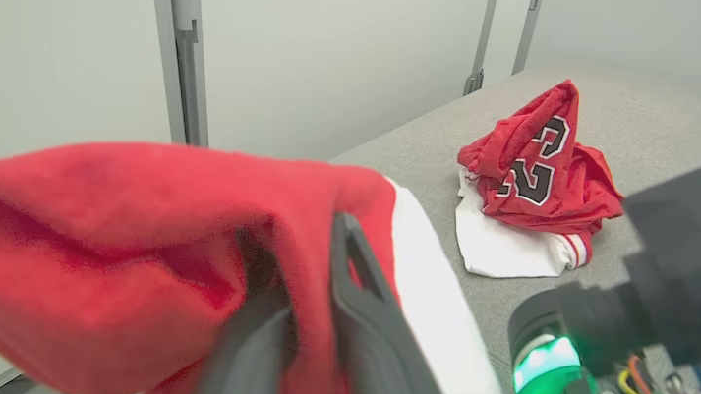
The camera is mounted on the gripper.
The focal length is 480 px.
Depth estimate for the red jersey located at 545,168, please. 47.7 cm.
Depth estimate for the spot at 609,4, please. 127.4 cm.
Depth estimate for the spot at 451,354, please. 9.6 cm.
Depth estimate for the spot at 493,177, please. 51.0 cm.
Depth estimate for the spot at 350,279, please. 8.4 cm.
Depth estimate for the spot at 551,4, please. 139.2 cm.
